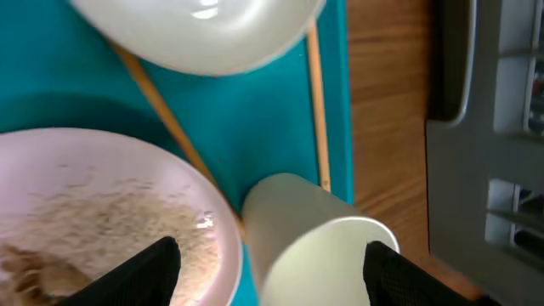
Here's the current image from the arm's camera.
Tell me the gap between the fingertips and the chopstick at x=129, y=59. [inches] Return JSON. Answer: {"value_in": 5.0}
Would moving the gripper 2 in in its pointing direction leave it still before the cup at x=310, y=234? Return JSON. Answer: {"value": false}
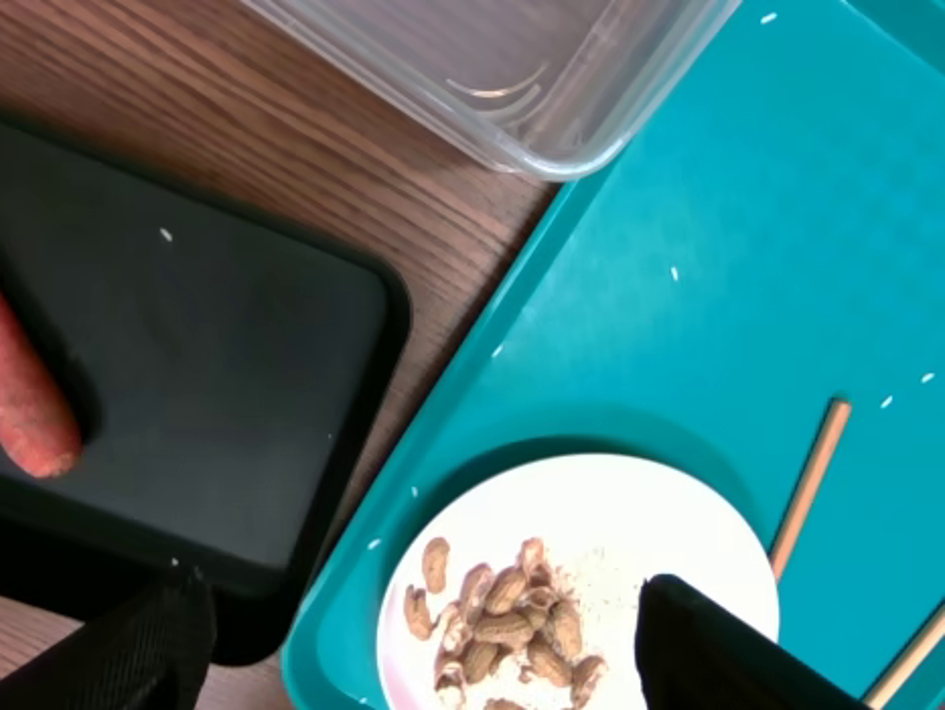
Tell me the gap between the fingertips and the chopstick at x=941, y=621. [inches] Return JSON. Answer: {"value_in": 14.2}
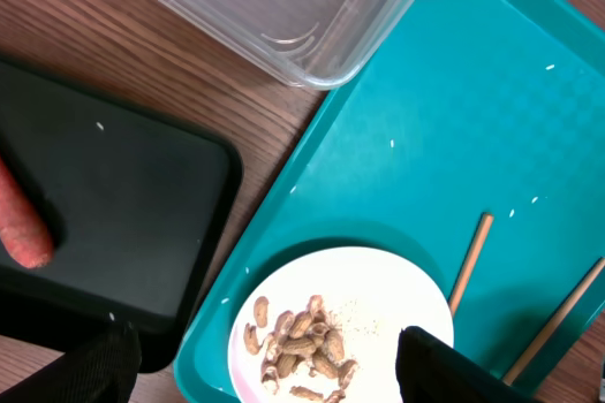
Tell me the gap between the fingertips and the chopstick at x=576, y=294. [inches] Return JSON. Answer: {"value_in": 14.2}
